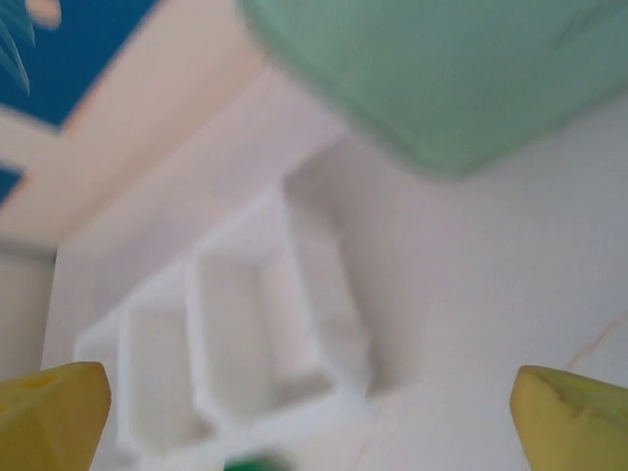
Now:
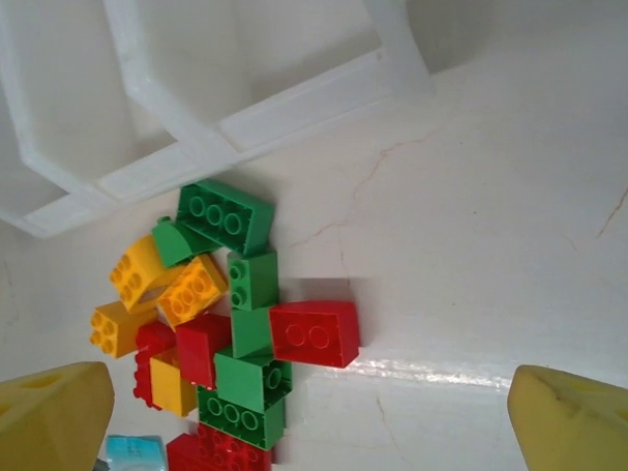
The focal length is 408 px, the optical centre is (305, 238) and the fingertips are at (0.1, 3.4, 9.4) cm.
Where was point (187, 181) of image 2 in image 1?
[229, 462]
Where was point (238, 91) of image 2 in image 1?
[263, 394]
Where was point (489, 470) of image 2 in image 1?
out of view
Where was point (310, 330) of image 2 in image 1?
out of view
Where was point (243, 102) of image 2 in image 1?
[265, 403]
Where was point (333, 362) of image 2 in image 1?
out of view
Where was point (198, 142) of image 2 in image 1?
[236, 437]
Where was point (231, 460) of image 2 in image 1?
out of view
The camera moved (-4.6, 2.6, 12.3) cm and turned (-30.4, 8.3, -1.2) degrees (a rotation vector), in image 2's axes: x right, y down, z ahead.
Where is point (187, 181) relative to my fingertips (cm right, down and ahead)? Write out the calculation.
In image 1: (229, 462)
Lens distortion: small
Without the rotation = (229, 462) rotated by (30.4, -8.3, 1.2) degrees = (176, 227)
Disparity in y = 227 - 181 = 46 px
Pixels from centre = 227 - 238 = -11 px
Depth = (focal length * move down - pixels from centre * move ahead) / disparity = (408 * 2.6 - (-11) * 12.3) / 46 = (1060.8 - (-135.3)) / 46 = 1196.1 / 46 = 26.0 cm
Right of the camera = (x - centre x) * depth / focal length = (187 - 305) * 26.0 / 408 = -7.5 cm
Down from the camera = (y - centre y) * depth / focal length = (181 - 238) * 26.0 / 408 = -3.6 cm
Offset = (right, down, depth) - fingertips = (-7.5, -3.6, 26.0) - (0.1, 3.4, 9.4) = (-7.6, -7.0, 16.6) cm
Between the fingers? no
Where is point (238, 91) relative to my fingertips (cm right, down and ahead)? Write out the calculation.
In image 1: (263, 394)
Lens distortion: small
Without the rotation = (263, 394) rotated by (30.4, -8.3, 1.2) degrees = (204, 169)
Disparity in y = 169 - 91 = 78 px
Pixels from centre = 169 - 238 = -69 px
Depth = (focal length * move down - pixels from centre * move ahead) / disparity = (408 * 2.6 - (-69) * 12.3) / 78 = (1060.8 - (-848.7)) / 78 = 1909.5 / 78 = 24.5 cm
Right of the camera = (x - centre x) * depth / focal length = (238 - 305) * 24.5 / 408 = -4.0 cm
Down from the camera = (y - centre y) * depth / focal length = (91 - 238) * 24.5 / 408 = -8.8 cm
Offset = (right, down, depth) - fingertips = (-4.0, -8.8, 24.5) - (0.1, 3.4, 9.4) = (-4.1, -12.2, 15.1) cm
Between the fingers? no
